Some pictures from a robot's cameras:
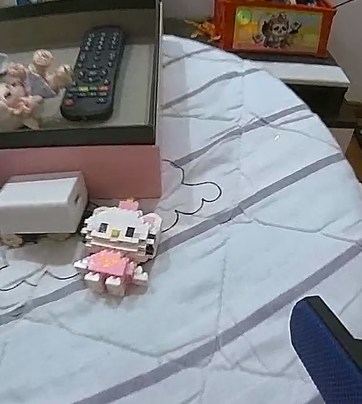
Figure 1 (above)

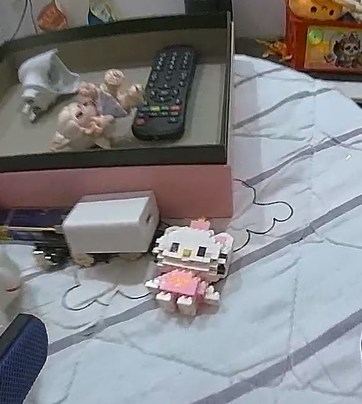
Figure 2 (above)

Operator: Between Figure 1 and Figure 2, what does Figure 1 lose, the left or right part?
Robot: left
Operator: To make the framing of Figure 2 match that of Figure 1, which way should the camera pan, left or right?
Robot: right
